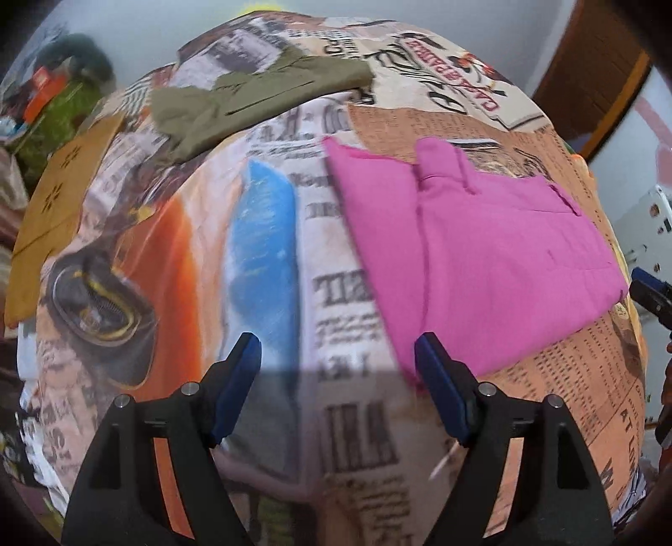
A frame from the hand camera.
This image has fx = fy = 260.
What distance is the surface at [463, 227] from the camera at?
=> 13.7 cm
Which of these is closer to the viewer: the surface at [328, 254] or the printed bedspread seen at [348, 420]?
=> the printed bedspread seen at [348, 420]
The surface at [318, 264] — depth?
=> 13.9 cm
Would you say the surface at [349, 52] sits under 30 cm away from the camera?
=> no
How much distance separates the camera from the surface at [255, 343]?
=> 10.6 cm
